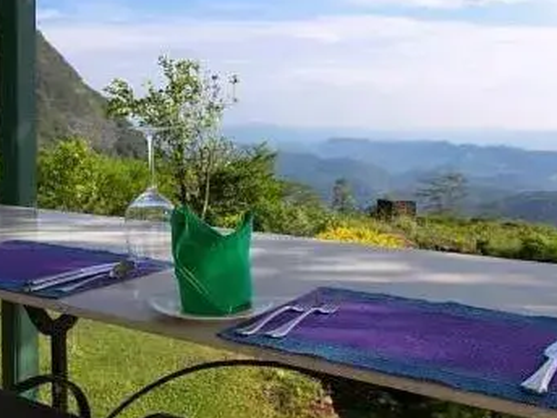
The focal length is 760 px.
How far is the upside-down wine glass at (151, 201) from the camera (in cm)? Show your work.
Opposite edges: (153, 130), (144, 262)
Physical span across the line of sight ≈ 29.3 cm
Span in the image = √((153 − 144)² + (262 − 130)²) = 132 px
Depth = focal length × physical span / span in the image = 760 × 29.3 / 132 = 168.7 cm
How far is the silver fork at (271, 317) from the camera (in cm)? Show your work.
Opposite edges: (241, 337), (305, 304)
Physical span across the line of sight ≈ 11.8 cm
Span in the image = √((305 − 241)² + (337 − 304)²) = 72 px
Depth = focal length × physical span / span in the image = 760 × 11.8 / 72 = 124.6 cm
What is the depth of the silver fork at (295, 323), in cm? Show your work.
Opposite edges: (265, 335), (329, 304)
Physical span across the line of sight ≈ 11.3 cm
Span in the image = √((329 − 265)² + (335 − 304)²) = 71 px
Depth = focal length × physical span / span in the image = 760 × 11.3 / 71 = 121.0 cm
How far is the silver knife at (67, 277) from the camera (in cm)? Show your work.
Opposite edges: (26, 287), (117, 266)
Physical span across the line of sight ≈ 18.7 cm
Span in the image = √((117 − 26)² + (287 − 266)²) = 93 px
Depth = focal length × physical span / span in the image = 760 × 18.7 / 93 = 152.8 cm
